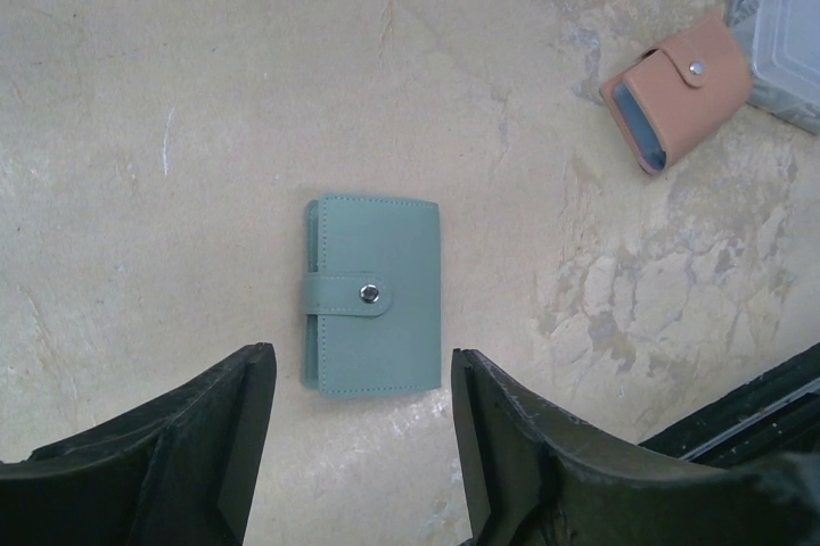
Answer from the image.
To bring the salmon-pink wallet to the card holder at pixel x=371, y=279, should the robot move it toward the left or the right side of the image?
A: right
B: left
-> B
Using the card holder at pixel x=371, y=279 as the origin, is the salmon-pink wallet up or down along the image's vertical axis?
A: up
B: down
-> A
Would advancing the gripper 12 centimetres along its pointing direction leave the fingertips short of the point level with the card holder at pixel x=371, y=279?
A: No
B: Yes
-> A
